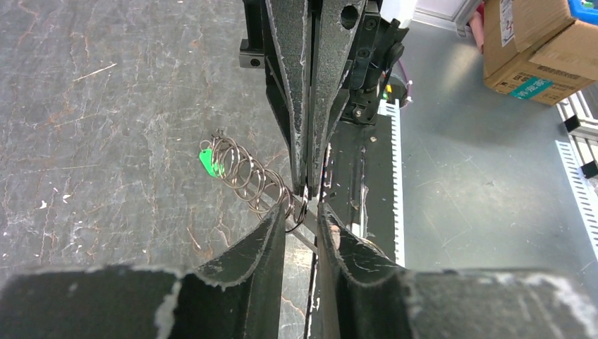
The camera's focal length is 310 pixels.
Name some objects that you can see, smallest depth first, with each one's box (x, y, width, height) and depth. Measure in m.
1. green plastic tag: [199, 148, 18, 29], 0.450 m
2. cardboard box: [484, 0, 114, 105], 0.530 m

